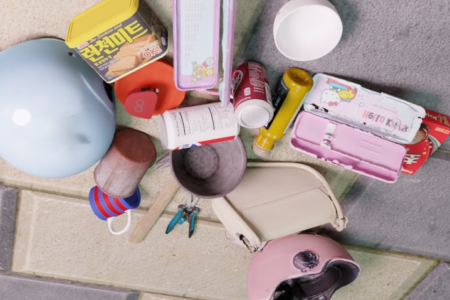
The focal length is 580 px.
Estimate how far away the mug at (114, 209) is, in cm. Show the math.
Endpoints: (88, 198), (140, 198)
Real size ≈ 10.6 cm
Size in the image = 140 - 88 = 52 px
Distance = focal length × real size / size in the image = 580 × 10.6 / 52 = 118.2 cm
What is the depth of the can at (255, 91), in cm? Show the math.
Endpoints: (245, 61), (257, 129)
Real size ≈ 11.4 cm
Size in the image = √((257 - 245)² + (129 - 61)²) = 69 px
Distance = focal length × real size / size in the image = 580 × 11.4 / 69 = 95.8 cm
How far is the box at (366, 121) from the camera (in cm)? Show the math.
Endpoints: (303, 99), (414, 139)
Real size ≈ 20.8 cm
Size in the image = √((414 - 303)² + (139 - 99)²) = 118 px
Distance = focal length × real size / size in the image = 580 × 20.8 / 118 = 102.2 cm
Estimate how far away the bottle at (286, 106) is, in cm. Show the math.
Endpoints: (302, 69), (259, 156)
Real size ≈ 17.4 cm
Size in the image = √((302 - 259)² + (156 - 69)²) = 97 px
Distance = focal length × real size / size in the image = 580 × 17.4 / 97 = 104.0 cm
